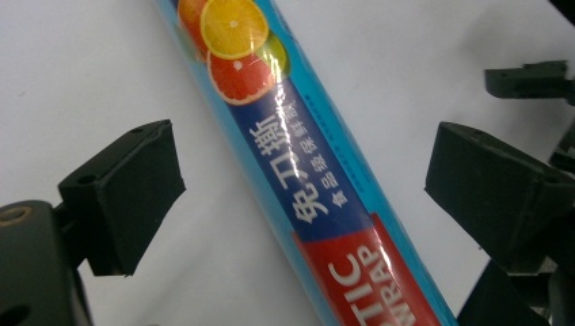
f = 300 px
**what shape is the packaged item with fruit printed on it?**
long and narrow, like a tube

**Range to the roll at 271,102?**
133 mm.

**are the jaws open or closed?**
open

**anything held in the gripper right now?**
no, nothing held

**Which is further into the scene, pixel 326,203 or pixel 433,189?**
Pixel 326,203.

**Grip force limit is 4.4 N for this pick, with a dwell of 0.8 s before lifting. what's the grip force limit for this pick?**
4.4 N

